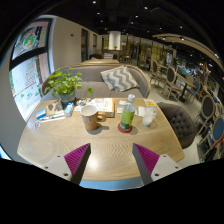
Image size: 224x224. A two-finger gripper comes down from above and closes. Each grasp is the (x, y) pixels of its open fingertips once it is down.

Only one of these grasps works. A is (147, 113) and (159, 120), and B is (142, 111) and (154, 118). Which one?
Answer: B

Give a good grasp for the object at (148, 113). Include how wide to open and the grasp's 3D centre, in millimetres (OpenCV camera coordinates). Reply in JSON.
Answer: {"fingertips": [[144, 110], [156, 116]], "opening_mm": 90, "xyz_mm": [231, 12, 502]}

